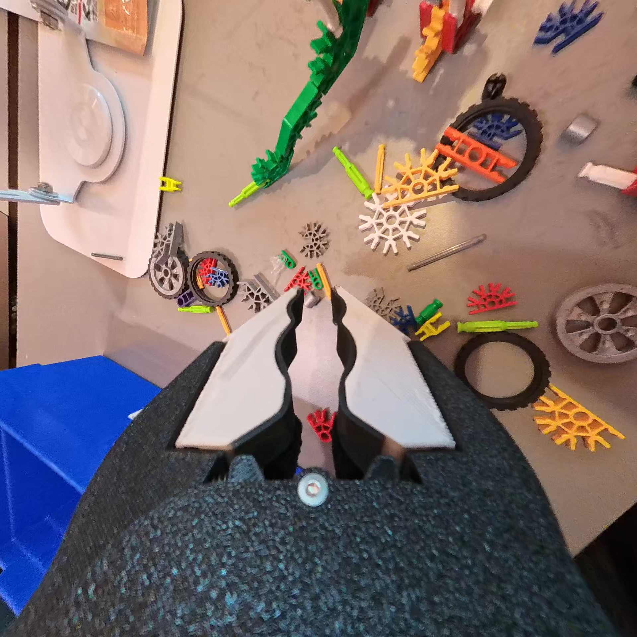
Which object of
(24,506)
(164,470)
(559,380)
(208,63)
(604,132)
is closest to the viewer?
(164,470)

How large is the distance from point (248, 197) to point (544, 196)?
0.578 feet

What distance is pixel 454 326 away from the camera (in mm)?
158

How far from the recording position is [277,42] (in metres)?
0.167

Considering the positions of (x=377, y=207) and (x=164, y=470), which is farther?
(x=377, y=207)

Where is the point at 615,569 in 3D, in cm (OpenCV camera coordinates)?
(21.3, 17.9, 19.1)

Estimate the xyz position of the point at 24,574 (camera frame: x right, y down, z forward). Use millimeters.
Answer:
(-282, 246, 257)

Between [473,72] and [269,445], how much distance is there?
7.57 inches

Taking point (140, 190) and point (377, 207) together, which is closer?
point (377, 207)

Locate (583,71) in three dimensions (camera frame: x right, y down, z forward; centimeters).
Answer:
(11.9, -11.1, 12.0)

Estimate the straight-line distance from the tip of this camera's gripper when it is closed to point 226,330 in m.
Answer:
0.104

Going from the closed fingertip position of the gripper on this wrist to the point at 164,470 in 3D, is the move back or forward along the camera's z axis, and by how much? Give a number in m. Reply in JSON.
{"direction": "back", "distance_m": 0.094}

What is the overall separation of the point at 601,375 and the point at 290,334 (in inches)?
6.31

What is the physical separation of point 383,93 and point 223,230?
0.450 ft

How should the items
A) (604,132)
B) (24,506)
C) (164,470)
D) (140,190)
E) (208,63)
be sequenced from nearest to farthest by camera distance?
(164,470)
(604,132)
(208,63)
(140,190)
(24,506)

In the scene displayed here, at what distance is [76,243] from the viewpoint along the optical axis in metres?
0.271

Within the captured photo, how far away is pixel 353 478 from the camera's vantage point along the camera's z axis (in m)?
0.200

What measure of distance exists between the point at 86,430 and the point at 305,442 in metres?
0.159

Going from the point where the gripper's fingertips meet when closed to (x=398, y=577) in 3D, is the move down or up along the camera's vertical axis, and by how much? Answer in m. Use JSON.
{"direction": "down", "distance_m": 0.055}

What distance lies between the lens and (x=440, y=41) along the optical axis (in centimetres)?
13.0

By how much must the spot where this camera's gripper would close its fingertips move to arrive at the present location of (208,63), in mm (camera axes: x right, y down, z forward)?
(-77, -163, 36)

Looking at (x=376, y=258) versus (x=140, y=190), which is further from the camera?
(x=140, y=190)

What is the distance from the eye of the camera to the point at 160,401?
0.073 m

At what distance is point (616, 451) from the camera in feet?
0.456

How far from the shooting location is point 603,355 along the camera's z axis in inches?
5.13

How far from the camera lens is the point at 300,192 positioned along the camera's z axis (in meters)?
0.179

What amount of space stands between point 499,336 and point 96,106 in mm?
342
